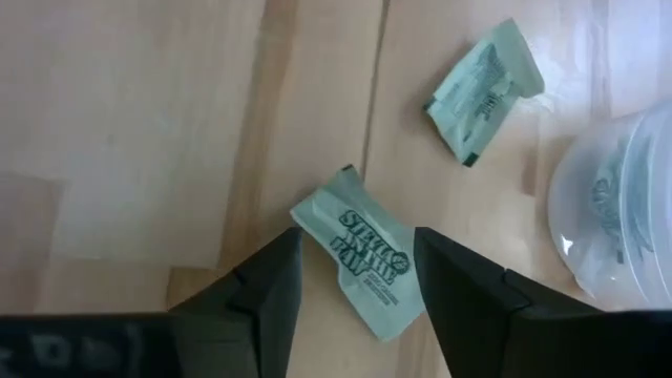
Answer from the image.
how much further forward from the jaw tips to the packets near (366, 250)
The packets near (366, 250) is 6mm ahead.

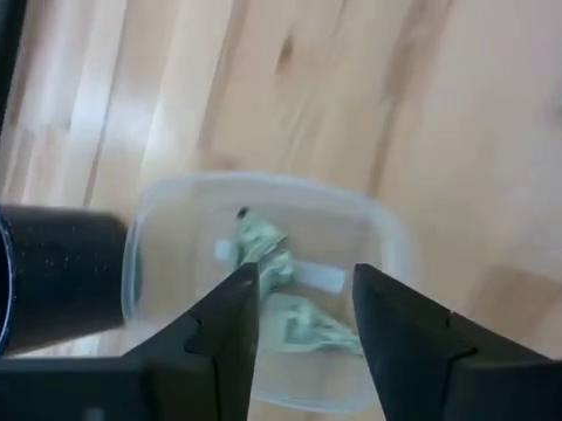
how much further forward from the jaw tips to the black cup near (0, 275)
The black cup near (0, 275) is 124mm ahead.

